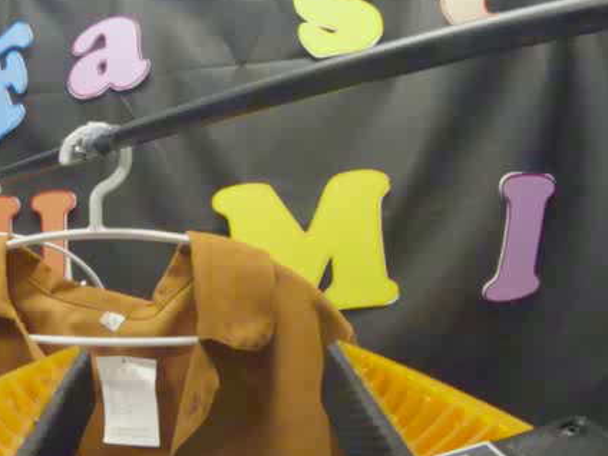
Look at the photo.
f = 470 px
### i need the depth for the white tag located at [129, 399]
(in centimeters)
approx. 31.2 centimeters

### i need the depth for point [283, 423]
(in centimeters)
approx. 31.3 centimeters

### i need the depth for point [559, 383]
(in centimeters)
approx. 88.1 centimeters

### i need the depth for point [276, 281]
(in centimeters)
approx. 33.2 centimeters

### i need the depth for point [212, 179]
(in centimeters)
approx. 93.5 centimeters

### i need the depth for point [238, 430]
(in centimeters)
approx. 30.7 centimeters

